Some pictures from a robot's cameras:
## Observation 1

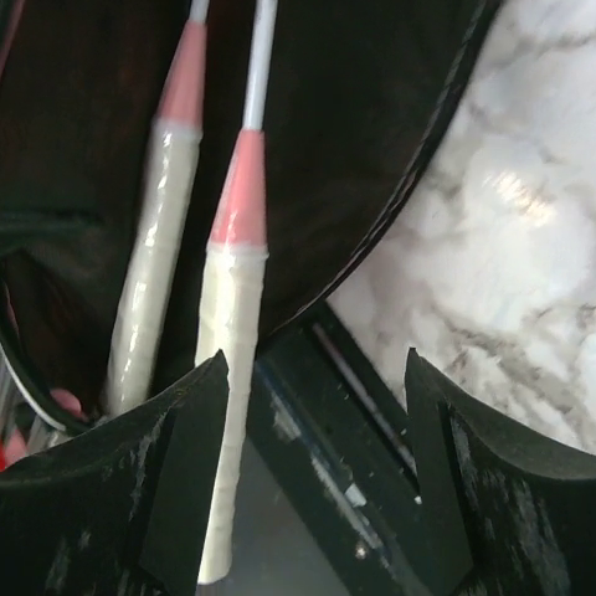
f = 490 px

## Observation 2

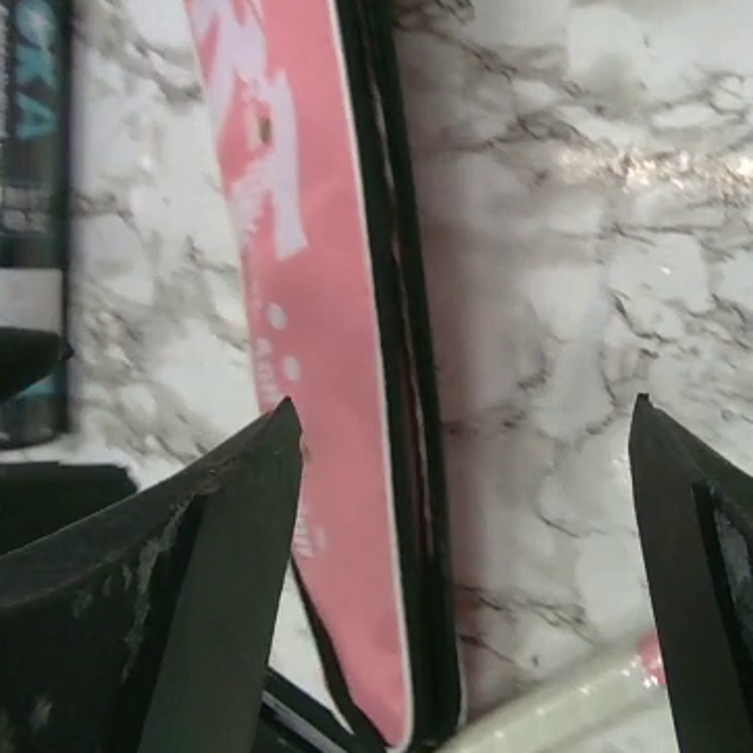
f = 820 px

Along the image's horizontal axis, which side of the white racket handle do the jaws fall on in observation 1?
right

